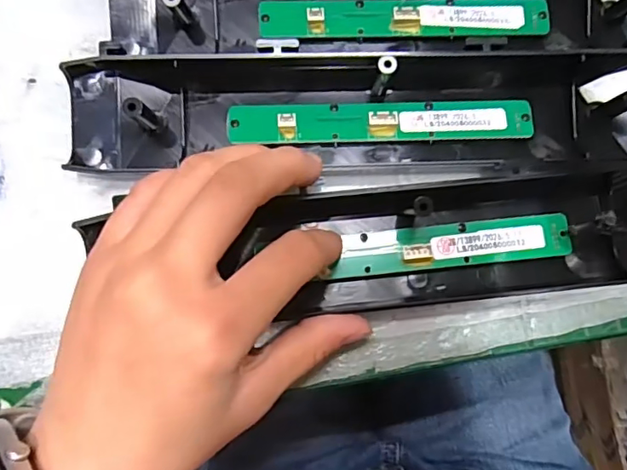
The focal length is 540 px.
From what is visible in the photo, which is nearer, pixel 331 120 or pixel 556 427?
pixel 331 120

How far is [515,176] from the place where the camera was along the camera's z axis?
0.245 m

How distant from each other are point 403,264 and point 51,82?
0.186 metres

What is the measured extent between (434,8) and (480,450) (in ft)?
1.017

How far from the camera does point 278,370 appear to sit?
0.205 meters

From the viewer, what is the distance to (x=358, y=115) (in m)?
0.245

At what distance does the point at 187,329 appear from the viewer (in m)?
0.165

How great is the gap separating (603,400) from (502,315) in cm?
68.2

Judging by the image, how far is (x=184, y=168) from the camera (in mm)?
191

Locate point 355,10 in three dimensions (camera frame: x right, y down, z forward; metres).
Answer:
(0.021, -0.107, 0.256)

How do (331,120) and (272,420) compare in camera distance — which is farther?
(272,420)

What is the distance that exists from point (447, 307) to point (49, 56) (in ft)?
0.726

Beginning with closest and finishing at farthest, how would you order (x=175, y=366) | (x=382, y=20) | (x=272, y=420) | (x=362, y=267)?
(x=175, y=366) < (x=362, y=267) < (x=382, y=20) < (x=272, y=420)

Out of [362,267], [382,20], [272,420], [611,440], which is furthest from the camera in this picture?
[611,440]

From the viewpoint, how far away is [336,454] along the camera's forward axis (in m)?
0.400

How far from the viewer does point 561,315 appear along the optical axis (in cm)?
24.0

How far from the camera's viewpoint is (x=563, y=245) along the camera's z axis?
9.07 inches

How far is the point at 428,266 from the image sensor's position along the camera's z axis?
0.752 feet

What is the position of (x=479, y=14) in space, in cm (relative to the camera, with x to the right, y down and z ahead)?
(8.0, -10.6, 25.4)

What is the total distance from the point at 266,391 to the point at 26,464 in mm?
81

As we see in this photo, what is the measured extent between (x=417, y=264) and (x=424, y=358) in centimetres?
4.3

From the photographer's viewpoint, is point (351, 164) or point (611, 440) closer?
point (351, 164)

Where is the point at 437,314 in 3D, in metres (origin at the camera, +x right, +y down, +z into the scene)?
(0.057, 0.036, 0.240)
